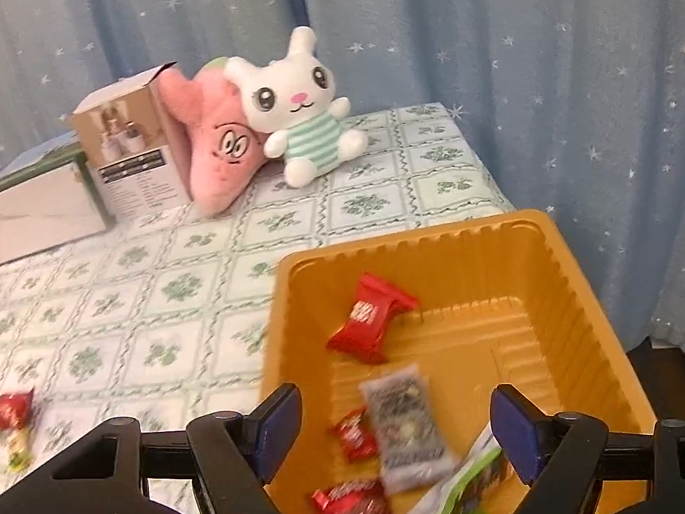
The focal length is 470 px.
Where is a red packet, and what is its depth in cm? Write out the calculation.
Location: (377, 298)
Opposite edges: (356, 357), (393, 285)
Span in pixels = √((393 − 356)² + (357 − 285)²) = 81 px
Physical span ≈ 6.2 cm
Depth = focal length × physical span ÷ span in pixels = 470 × 6.2 ÷ 81 = 36.0 cm
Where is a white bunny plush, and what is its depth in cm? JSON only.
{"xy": [286, 96], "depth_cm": 51.9}
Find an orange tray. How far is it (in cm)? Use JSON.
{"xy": [511, 310], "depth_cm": 37.4}
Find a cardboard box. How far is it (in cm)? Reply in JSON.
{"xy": [136, 147], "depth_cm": 54.9}
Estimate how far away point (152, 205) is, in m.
0.606
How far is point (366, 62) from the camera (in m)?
0.690
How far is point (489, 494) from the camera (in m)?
0.258
